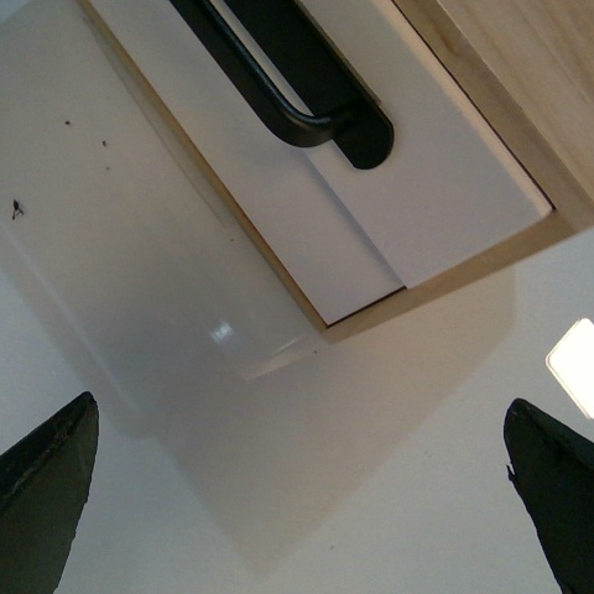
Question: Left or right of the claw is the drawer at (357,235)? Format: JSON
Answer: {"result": "right"}

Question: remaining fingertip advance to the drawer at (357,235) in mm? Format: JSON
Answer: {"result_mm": 158}

